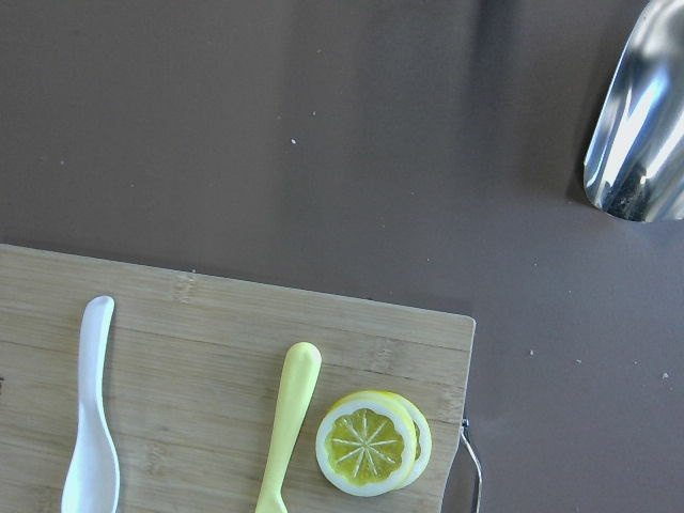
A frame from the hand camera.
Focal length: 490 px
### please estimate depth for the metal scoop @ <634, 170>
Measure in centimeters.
Around 29.4 cm

